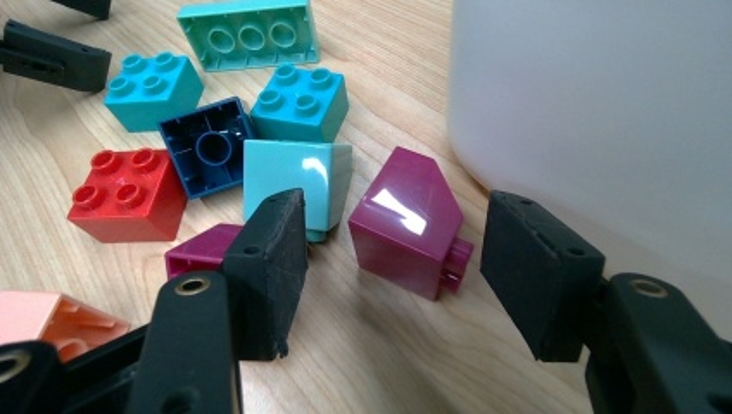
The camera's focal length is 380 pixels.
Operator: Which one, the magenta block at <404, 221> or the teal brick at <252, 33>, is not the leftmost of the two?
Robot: The magenta block.
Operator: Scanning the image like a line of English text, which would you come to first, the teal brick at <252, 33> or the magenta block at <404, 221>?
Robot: The teal brick.
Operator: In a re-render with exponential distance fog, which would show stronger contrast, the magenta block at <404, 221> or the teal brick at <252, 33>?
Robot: The magenta block.
